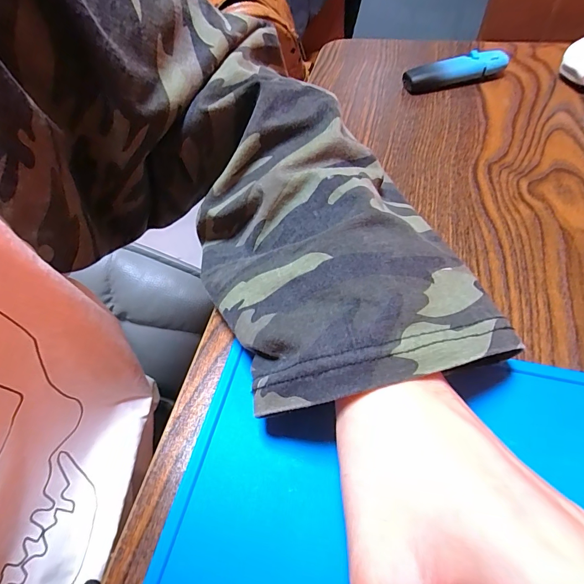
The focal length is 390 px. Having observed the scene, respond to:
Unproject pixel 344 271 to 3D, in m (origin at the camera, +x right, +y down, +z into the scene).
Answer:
(0.021, -0.008, 0.156)

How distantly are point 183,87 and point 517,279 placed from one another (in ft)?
0.690

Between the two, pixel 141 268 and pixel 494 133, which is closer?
pixel 494 133

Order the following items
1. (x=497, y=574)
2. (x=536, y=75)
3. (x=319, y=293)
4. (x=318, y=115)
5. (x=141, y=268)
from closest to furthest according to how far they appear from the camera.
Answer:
(x=497, y=574) < (x=319, y=293) < (x=318, y=115) < (x=536, y=75) < (x=141, y=268)

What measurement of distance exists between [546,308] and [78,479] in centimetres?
33.7

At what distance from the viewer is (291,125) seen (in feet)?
0.683

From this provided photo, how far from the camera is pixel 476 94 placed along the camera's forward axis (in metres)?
0.322

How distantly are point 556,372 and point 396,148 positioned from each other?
0.610 ft

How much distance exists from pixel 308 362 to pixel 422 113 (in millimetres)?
260

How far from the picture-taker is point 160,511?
0.160 metres

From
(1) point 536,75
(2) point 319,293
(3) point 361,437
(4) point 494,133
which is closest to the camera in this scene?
(3) point 361,437

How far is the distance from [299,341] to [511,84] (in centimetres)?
31.5

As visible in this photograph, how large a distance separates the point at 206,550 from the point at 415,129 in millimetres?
299

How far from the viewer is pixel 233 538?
0.151m

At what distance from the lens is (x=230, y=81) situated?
0.222 m

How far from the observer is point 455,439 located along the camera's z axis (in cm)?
12.2

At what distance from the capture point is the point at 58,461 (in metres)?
0.282

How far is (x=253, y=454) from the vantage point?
0.555 feet

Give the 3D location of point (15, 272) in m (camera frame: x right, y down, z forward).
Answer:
(-0.134, -0.009, 0.185)

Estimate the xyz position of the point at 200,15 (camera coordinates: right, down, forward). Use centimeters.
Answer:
(-5.3, -16.0, 22.6)

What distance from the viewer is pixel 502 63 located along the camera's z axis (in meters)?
0.328

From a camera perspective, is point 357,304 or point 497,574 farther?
point 357,304
